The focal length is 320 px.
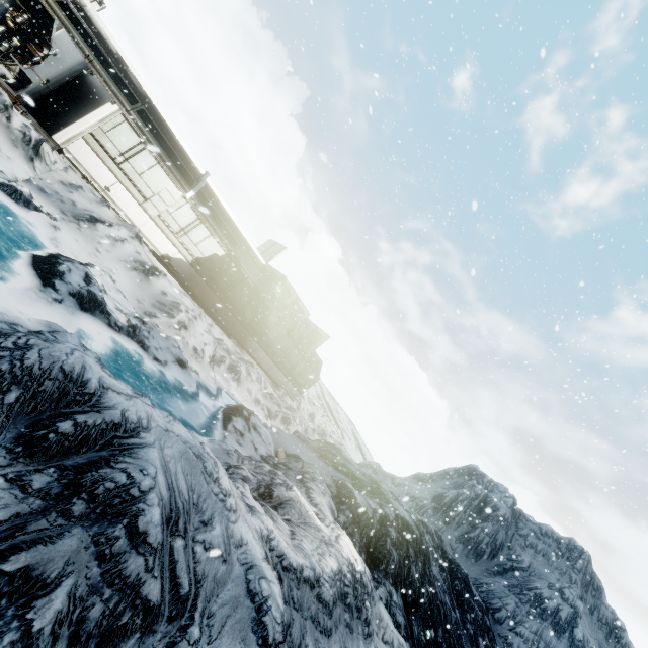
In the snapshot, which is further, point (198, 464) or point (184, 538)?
point (198, 464)

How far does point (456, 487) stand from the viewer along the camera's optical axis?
32.0m

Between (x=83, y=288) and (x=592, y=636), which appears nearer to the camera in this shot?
(x=83, y=288)

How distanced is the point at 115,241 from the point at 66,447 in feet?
36.2

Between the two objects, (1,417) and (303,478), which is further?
(303,478)

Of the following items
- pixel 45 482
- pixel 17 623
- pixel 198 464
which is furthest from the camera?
pixel 198 464

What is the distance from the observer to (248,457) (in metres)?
9.42

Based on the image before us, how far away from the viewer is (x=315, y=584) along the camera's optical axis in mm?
3721

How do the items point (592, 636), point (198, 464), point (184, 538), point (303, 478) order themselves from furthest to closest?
point (592, 636), point (303, 478), point (198, 464), point (184, 538)

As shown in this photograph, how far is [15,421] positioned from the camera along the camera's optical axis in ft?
6.62

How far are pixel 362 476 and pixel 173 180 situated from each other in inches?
704

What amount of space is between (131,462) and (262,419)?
13615 mm

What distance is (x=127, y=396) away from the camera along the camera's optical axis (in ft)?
8.99

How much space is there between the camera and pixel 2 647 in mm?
1445

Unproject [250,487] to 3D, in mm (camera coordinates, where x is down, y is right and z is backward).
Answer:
(2535, -1138, -5023)

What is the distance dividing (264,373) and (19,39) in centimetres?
2055

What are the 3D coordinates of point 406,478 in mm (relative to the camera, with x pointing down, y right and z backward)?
(16873, 9018, -35406)

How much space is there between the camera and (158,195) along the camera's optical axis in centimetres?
1441

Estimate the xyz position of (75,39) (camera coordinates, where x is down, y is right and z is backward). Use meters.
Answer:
(-10.29, -9.00, -11.73)

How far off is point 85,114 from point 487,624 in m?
32.4

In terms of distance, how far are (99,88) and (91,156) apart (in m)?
2.46

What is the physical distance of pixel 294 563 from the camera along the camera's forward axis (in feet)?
11.6

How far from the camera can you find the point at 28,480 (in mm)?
1915
